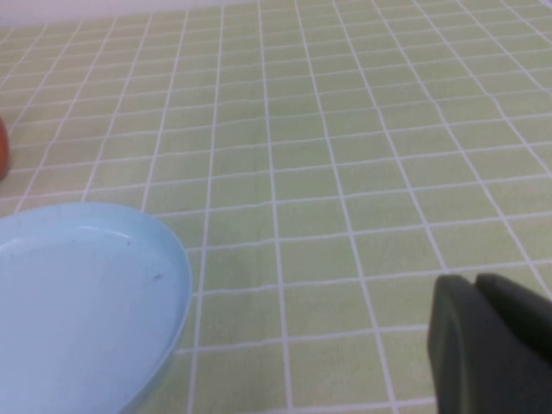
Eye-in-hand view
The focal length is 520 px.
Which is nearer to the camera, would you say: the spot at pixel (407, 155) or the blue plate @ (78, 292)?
blue plate @ (78, 292)

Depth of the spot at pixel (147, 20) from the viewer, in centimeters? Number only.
67

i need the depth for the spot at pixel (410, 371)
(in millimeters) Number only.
262

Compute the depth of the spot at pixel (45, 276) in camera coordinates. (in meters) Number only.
0.33

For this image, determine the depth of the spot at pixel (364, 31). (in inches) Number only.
23

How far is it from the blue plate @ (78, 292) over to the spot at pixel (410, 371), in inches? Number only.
8

